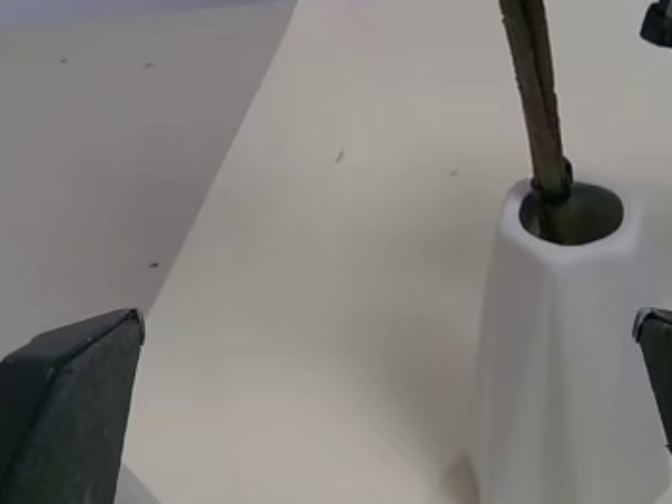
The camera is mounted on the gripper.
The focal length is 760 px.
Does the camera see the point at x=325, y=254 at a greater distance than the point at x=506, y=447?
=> yes
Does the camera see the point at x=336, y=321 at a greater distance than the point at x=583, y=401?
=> yes
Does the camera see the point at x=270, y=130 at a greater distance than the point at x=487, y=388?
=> yes
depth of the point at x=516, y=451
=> around 26.7 cm
